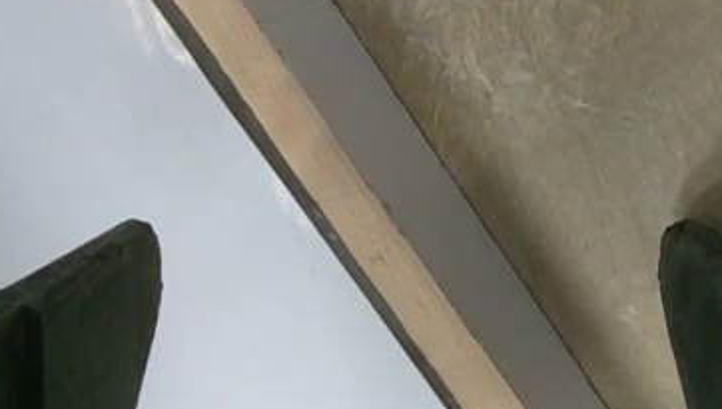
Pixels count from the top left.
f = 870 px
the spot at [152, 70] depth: 7.9in
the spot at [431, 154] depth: 6.7in
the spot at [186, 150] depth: 8.2in
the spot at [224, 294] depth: 9.1in
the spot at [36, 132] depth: 9.4in
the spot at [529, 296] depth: 7.0in
